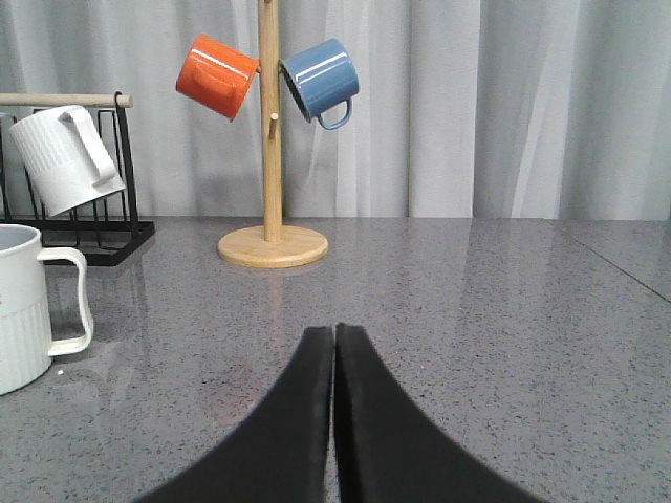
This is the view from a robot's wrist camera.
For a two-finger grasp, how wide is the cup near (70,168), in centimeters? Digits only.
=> 7.7
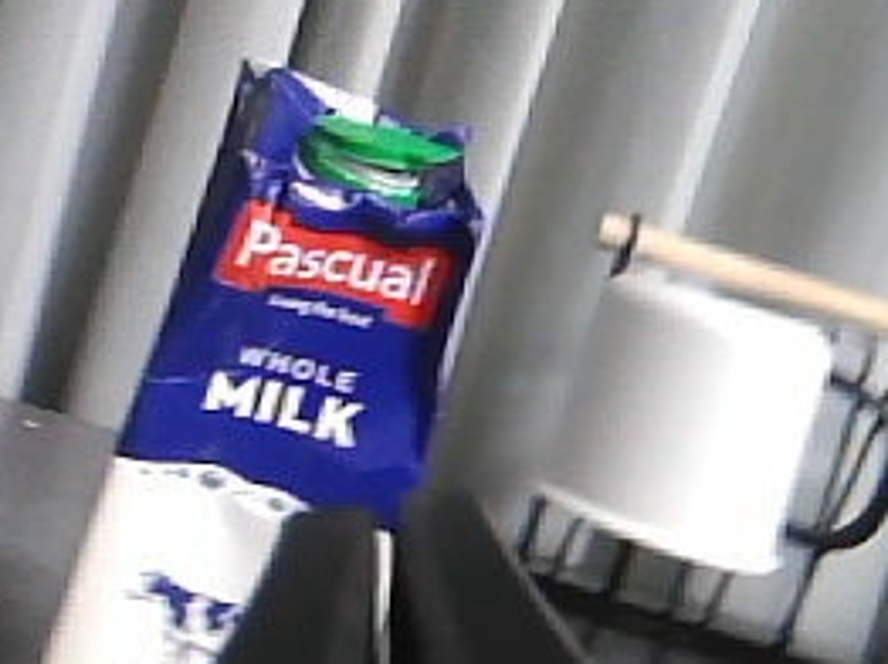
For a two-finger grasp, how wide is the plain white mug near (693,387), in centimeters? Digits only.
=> 8.5
